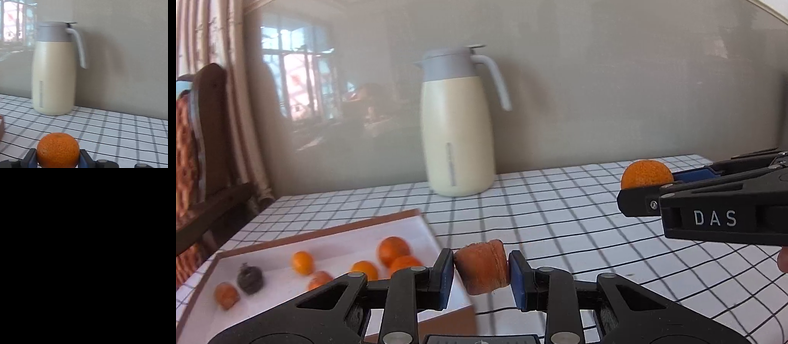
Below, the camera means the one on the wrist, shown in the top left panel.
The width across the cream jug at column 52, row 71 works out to 13.2 cm.
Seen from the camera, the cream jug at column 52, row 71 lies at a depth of 49.8 cm.
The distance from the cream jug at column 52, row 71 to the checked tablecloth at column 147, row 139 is 31.6 cm.
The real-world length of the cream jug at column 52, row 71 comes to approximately 27.3 cm.
